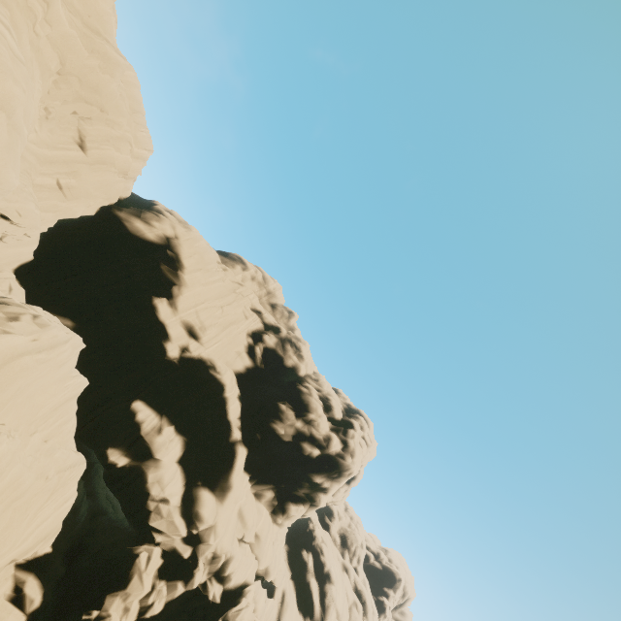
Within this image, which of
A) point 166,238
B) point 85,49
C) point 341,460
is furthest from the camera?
point 341,460

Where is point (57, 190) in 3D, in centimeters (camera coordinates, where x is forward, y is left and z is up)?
(2016, 1641, 778)

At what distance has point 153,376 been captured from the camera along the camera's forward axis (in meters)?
25.3

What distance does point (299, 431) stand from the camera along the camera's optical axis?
30.3 meters

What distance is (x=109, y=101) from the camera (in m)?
20.6

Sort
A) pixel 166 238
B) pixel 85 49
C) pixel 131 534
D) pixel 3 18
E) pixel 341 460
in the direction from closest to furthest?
pixel 3 18 → pixel 85 49 → pixel 131 534 → pixel 166 238 → pixel 341 460

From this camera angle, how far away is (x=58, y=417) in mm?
16766

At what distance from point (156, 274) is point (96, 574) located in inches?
799

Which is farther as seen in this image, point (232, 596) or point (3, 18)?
point (232, 596)

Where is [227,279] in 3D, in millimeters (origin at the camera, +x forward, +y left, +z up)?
(36781, 9827, 3621)

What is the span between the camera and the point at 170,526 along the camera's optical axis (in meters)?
19.8

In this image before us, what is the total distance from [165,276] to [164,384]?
9247mm

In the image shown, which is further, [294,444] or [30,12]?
[294,444]

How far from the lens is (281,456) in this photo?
29359mm

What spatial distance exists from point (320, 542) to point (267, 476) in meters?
27.8

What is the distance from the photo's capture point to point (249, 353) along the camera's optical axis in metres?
35.5

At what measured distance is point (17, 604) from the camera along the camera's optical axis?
14828 mm

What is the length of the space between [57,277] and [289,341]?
2435 cm

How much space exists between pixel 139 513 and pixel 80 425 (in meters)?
7.05

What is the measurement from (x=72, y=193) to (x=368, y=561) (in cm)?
7819

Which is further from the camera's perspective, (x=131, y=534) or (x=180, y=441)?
(x=180, y=441)

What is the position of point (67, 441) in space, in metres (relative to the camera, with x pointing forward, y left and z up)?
(17.50, 13.70, -7.41)

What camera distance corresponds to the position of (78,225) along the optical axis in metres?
25.1
